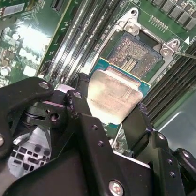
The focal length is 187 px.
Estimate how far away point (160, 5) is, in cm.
17.7
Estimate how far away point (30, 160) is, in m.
0.297
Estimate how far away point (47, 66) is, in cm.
20.3
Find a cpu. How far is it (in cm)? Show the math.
Pixel: (115, 93)
Endpoints: (89, 81), (133, 108)
Size in the image = √((133 - 89)² + (108 - 81)²) = 52 px
Actual size ≈ 4.1 cm
Depth = focal length × actual size / size in the image = 187 × 4.1 / 52 = 14.7 cm
